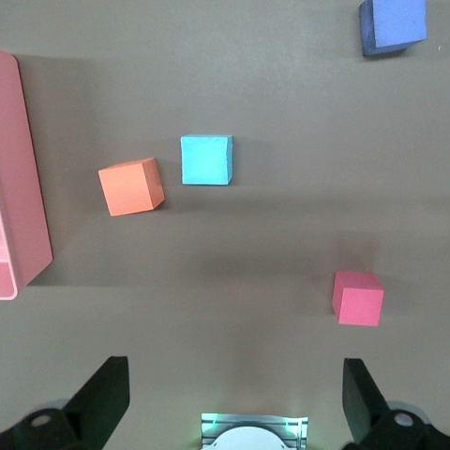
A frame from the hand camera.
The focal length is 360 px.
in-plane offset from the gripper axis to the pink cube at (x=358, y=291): 148 millimeters to the right and 56 millimeters down
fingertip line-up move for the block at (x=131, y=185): 157 millimeters to the left and 92 millimeters up
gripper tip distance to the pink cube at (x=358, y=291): 381 millimeters
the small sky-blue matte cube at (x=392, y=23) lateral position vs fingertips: 160 millimeters to the right
